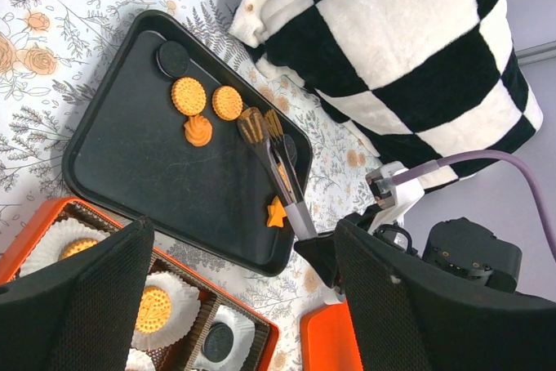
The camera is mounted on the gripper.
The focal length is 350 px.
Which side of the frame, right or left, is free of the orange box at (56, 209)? right
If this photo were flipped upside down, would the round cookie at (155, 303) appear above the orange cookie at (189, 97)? yes
